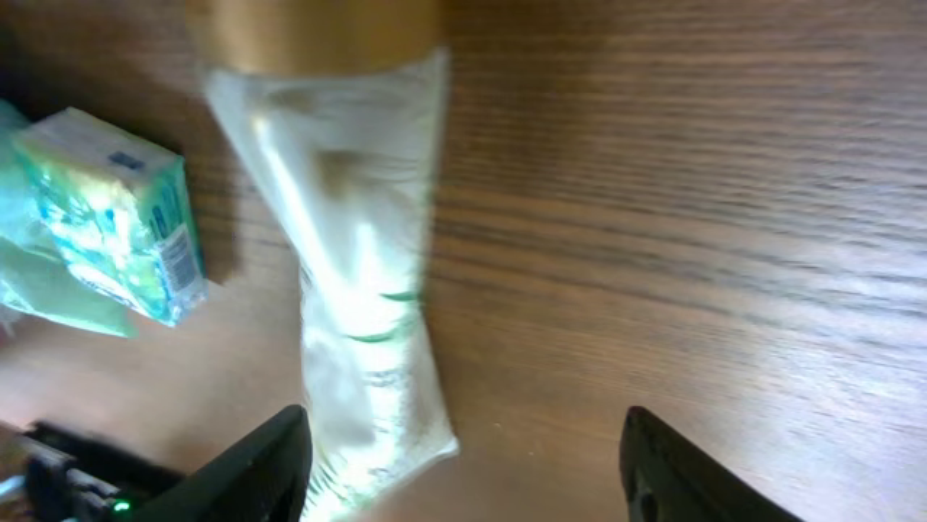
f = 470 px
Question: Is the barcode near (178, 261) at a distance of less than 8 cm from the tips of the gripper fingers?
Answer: No

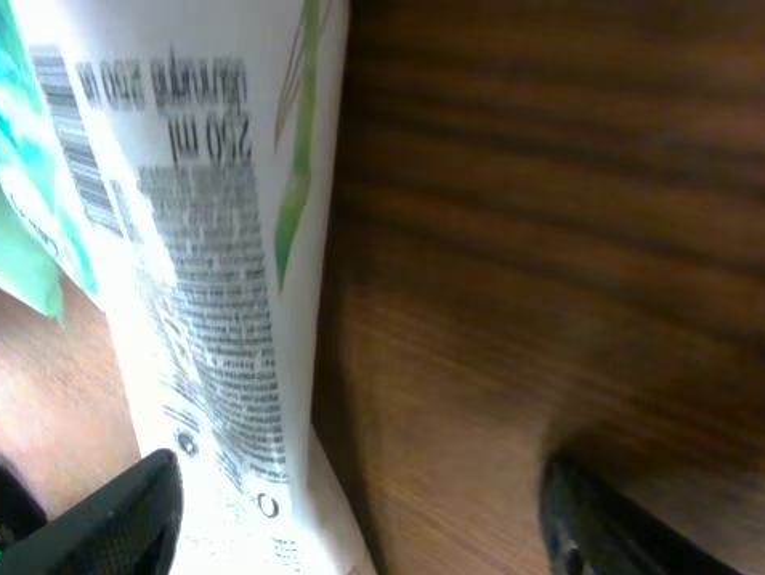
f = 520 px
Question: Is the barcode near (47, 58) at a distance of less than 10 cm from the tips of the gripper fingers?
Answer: Yes

